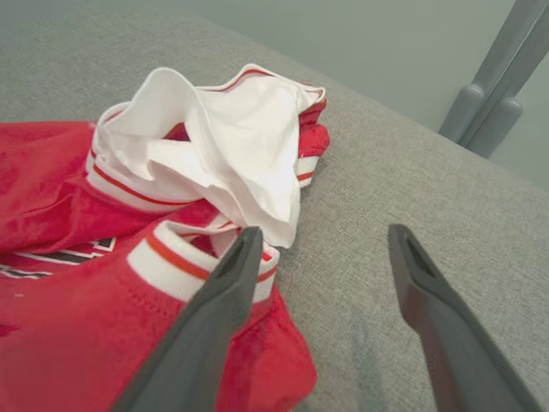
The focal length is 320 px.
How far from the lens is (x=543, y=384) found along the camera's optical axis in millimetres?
138

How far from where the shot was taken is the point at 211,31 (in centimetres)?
35.0

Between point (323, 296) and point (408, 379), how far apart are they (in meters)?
0.057

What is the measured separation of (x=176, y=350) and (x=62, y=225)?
5.35 inches

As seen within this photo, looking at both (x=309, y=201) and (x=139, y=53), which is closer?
(x=309, y=201)

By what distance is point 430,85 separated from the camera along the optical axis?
45.7 cm

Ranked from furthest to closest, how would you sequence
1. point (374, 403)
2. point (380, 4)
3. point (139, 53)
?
point (380, 4) > point (139, 53) > point (374, 403)

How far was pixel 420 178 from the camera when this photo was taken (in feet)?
0.717

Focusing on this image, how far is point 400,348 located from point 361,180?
10.9 cm

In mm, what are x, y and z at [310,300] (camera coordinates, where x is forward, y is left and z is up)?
(170, -20, -51)

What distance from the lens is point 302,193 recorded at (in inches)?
8.26

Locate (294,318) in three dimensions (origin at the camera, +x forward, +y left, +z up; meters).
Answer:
(0.165, -0.011, -0.059)

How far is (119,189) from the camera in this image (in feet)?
0.527

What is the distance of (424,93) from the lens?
1.548ft

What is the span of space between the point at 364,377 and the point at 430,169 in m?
0.154

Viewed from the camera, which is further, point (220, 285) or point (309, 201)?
point (309, 201)

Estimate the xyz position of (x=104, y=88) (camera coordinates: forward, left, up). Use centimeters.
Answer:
(28.1, 14.1, 9.8)

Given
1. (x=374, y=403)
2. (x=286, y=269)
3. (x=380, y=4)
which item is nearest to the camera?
(x=374, y=403)

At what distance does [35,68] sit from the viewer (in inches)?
11.84

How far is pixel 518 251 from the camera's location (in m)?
0.181

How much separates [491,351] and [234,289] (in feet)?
0.201

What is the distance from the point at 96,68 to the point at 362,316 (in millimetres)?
307

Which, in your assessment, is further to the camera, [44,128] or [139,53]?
[139,53]
